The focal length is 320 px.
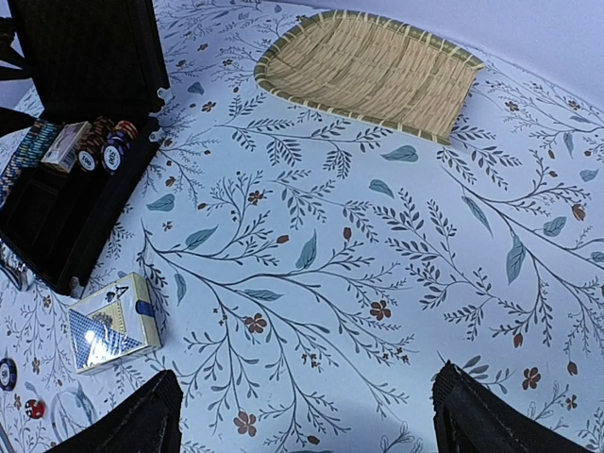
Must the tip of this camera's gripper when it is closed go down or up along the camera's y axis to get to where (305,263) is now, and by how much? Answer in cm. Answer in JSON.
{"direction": "up", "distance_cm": 2.3}

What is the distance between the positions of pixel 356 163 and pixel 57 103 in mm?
455

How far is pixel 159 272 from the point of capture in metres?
0.26

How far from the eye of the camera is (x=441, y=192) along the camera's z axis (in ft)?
0.80

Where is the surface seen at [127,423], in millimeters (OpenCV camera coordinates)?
(-43, 49, 60)

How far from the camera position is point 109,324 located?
0.736 feet

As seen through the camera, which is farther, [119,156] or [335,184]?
[119,156]

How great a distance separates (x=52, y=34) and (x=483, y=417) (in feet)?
1.75

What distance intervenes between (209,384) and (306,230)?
14.1 centimetres

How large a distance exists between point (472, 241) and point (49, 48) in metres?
0.55

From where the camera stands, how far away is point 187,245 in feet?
0.87

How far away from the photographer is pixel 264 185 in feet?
0.91

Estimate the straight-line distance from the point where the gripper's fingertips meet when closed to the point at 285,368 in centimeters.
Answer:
12.7

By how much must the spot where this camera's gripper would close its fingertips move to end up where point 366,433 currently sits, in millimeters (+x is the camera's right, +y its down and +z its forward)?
(41, 87, 88)

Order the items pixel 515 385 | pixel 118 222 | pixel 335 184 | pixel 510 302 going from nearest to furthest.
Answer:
pixel 515 385, pixel 510 302, pixel 335 184, pixel 118 222

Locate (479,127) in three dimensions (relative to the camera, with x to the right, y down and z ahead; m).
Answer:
(0.167, -0.091, 0.264)

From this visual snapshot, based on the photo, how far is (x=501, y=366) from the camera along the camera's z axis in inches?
7.12

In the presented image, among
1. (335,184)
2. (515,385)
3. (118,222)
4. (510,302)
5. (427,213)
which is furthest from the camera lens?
(118,222)

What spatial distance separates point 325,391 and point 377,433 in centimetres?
4.7

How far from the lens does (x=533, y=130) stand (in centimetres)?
25.3

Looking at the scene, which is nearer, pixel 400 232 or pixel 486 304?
pixel 486 304

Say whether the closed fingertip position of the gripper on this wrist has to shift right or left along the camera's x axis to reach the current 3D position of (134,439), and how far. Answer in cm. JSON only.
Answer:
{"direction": "left", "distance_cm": 4.4}

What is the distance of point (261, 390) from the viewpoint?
0.21m

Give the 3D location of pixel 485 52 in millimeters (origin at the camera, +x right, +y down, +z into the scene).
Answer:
(231, -218, 323)

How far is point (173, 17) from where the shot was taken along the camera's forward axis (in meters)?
0.48

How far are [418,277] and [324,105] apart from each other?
159 millimetres
